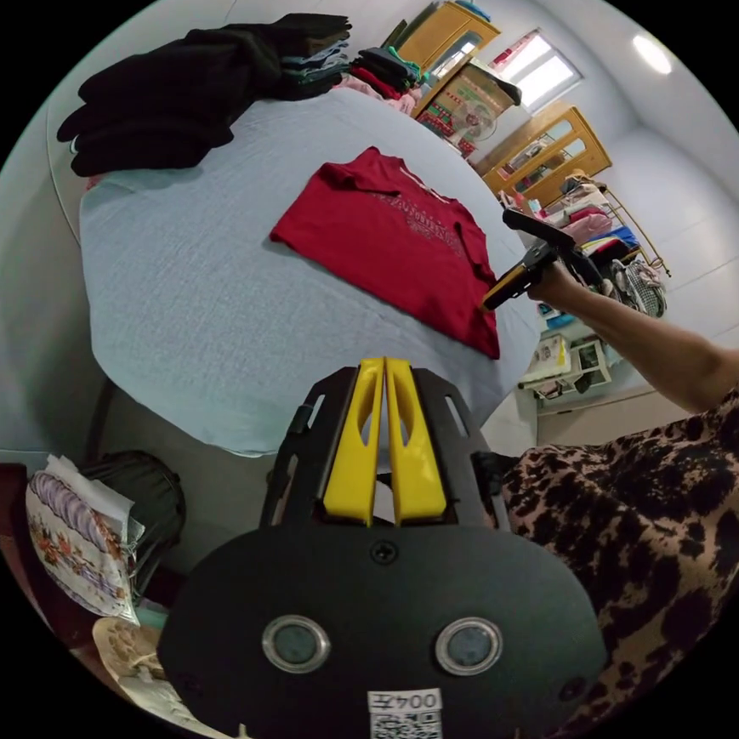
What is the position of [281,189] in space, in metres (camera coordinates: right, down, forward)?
(-0.141, -0.280, 0.300)

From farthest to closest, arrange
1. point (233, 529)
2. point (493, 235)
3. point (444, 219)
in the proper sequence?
point (233, 529)
point (493, 235)
point (444, 219)

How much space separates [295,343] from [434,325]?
21.5 centimetres

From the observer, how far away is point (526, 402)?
6.350ft

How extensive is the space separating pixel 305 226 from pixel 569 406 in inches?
98.10

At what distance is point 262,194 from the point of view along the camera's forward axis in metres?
0.28

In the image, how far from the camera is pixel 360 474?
7.1 centimetres

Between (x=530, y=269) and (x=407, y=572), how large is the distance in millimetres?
390

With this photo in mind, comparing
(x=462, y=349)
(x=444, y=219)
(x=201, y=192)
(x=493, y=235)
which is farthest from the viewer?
(x=493, y=235)

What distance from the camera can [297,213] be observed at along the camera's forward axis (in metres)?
0.30

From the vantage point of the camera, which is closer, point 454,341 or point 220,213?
point 220,213

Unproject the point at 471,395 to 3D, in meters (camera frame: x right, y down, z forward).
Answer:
(0.170, 0.043, 0.377)

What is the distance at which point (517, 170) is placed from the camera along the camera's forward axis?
2.18 m

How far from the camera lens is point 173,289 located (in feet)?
0.67

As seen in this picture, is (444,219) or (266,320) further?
(444,219)

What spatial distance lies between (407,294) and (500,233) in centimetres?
61.5

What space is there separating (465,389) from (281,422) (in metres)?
0.28

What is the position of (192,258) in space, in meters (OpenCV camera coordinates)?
(-0.209, -0.128, 0.220)

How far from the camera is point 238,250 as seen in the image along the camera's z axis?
0.25 metres

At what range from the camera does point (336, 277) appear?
30.7cm

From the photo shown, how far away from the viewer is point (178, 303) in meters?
0.20

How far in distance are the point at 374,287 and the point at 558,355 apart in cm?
192.3
